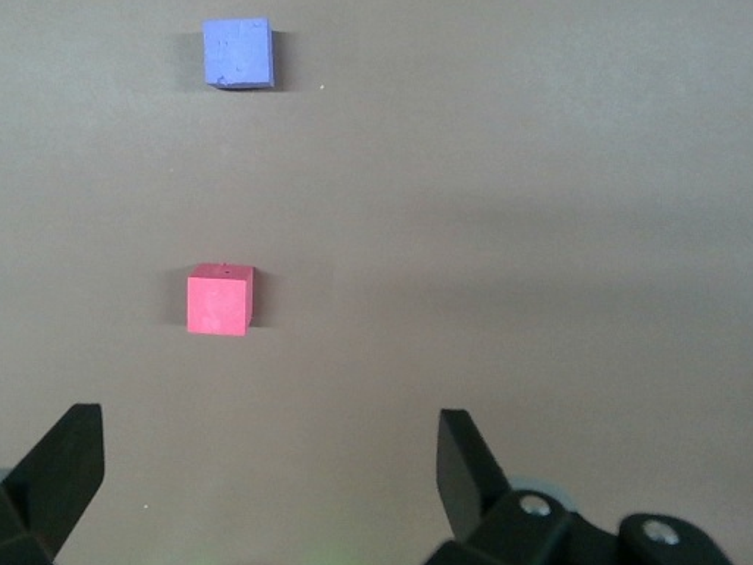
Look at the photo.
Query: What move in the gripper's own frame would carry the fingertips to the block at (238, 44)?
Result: Looks like 2.2 inches left, 7.9 inches up and 15.3 inches forward.
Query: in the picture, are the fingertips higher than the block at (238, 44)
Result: No.
